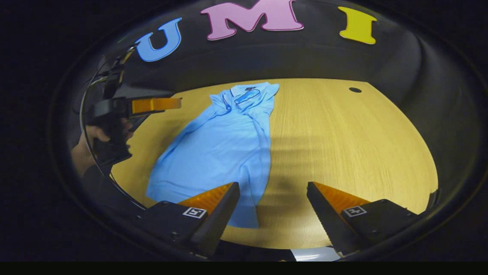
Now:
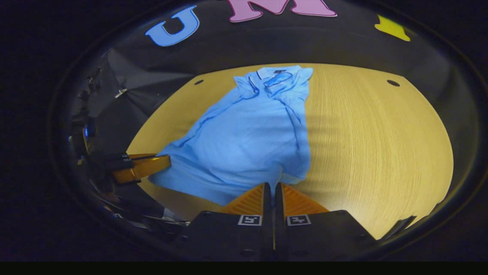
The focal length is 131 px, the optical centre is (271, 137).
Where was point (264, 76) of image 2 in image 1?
[236, 93]
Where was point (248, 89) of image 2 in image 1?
[222, 106]
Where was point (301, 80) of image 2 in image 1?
[267, 96]
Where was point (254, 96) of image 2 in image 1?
[227, 112]
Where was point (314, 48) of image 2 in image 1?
[282, 64]
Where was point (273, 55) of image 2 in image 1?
[244, 73]
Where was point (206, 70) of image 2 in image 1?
[185, 88]
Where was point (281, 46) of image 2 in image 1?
[252, 64]
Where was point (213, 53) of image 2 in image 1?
[191, 71]
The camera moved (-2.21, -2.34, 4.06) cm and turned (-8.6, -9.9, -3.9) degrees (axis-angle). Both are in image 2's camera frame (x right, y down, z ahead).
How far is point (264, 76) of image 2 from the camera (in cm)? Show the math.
In image 1: (236, 93)
Lens distortion: too large to triangulate
Depth by eye: about 43.5 cm
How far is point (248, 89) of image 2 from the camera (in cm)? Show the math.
In image 1: (222, 106)
Lens distortion: too large to triangulate
Depth by eye: about 40.0 cm
